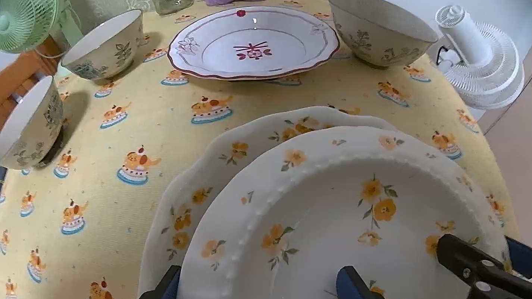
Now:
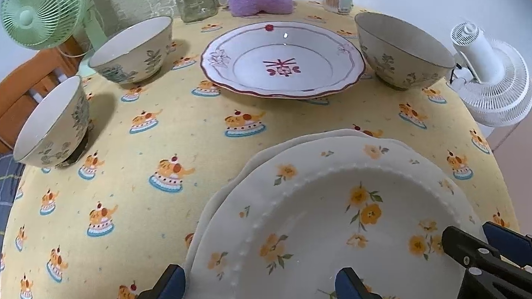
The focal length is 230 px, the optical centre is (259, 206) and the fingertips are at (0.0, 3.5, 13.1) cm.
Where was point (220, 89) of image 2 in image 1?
[187, 77]
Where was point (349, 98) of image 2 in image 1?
[323, 78]
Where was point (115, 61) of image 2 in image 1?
[86, 57]
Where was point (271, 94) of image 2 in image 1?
[236, 76]
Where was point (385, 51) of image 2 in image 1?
[360, 27]
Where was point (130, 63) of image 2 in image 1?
[100, 58]
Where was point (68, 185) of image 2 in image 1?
[44, 185]
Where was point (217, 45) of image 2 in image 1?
[186, 33]
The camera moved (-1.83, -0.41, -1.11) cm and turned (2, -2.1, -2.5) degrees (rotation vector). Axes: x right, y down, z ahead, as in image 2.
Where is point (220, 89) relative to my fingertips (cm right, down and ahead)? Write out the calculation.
Match in image 1: (187, 77)
Lens distortion: too large to triangulate
Depth ~ 22.9 cm
Right of the camera ~ -4.3 cm
Down from the camera ~ -13.0 cm
Offset = (right, down, depth) - fingertips = (-4.3, -13.0, 22.9) - (0.0, 3.5, 13.1) = (-4.3, -16.5, 9.8) cm
Between the fingers? no
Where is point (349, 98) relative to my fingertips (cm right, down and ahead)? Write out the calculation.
Match in image 1: (323, 78)
Lens distortion: too large to triangulate
Depth ~ 21.0 cm
Right of the camera ~ 9.5 cm
Down from the camera ~ -11.4 cm
Offset = (right, down, depth) - fingertips = (9.5, -11.4, 21.0) - (0.0, 3.5, 13.1) = (9.5, -14.9, 7.9) cm
Between the fingers? no
